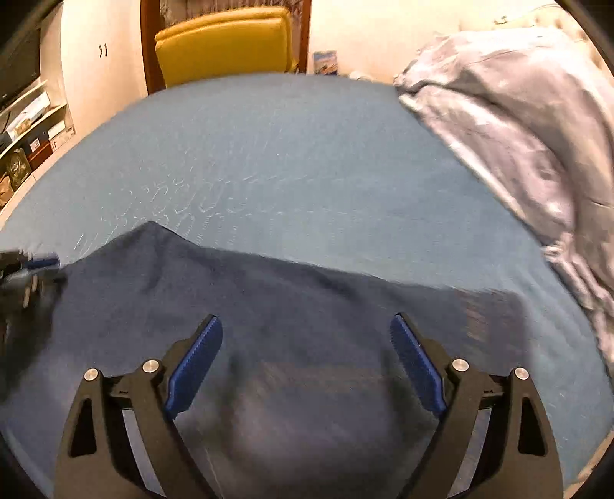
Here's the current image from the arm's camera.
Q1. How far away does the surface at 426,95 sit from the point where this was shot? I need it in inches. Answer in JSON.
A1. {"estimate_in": 21.7}

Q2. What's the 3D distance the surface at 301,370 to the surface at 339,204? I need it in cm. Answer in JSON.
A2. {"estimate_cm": 20.1}

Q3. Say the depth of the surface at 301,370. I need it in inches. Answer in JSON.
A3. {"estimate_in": 5.6}

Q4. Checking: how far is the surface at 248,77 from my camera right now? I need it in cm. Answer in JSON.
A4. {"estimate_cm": 97.5}

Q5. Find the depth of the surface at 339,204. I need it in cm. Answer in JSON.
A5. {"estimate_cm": 28.5}

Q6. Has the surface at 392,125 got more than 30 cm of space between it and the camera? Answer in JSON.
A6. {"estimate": true}

